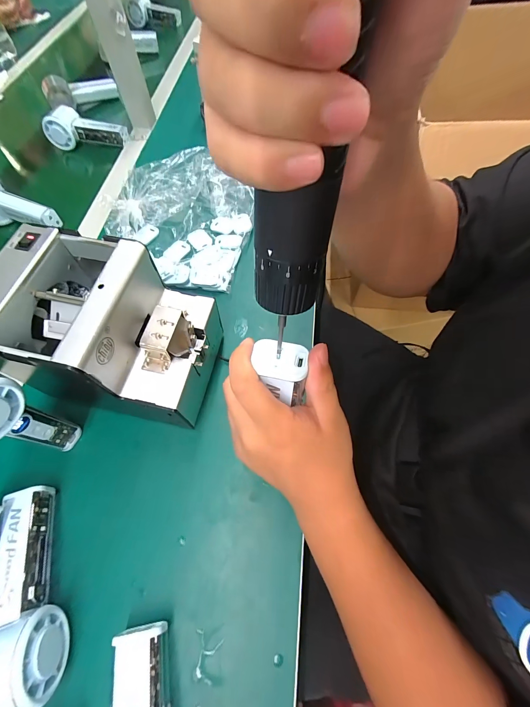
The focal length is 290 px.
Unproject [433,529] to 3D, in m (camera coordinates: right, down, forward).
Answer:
(0.133, 0.140, 0.245)

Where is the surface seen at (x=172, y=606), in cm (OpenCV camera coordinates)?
(-8.3, 22.1, 25.7)

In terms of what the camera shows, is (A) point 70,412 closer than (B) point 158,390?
No

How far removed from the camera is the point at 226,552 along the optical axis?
27.3 centimetres

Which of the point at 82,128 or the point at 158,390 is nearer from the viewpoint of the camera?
the point at 158,390

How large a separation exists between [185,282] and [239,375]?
257mm

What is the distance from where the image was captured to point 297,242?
122 mm

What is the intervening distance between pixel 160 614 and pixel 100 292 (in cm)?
28.0

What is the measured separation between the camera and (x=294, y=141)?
0.09 metres

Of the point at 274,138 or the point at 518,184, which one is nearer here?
the point at 274,138

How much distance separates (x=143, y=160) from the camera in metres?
0.61

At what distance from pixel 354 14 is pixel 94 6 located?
0.61 m

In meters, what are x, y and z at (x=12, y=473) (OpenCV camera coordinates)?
(-0.265, 0.124, 0.293)

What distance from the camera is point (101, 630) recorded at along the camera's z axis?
0.828 ft

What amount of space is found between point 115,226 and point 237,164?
41.9 centimetres

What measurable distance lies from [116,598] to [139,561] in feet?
0.11

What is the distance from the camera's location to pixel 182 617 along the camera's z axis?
0.25m

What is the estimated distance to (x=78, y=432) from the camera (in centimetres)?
31.8

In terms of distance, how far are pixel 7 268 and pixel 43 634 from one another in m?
0.29

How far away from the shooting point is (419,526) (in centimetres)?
26.3

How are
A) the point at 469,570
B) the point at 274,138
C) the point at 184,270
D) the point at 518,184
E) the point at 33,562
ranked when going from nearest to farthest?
1. the point at 274,138
2. the point at 469,570
3. the point at 518,184
4. the point at 33,562
5. the point at 184,270

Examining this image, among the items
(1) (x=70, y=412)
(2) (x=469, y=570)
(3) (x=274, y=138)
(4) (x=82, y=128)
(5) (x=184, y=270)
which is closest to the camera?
(3) (x=274, y=138)

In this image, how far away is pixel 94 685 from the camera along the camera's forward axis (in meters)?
0.24
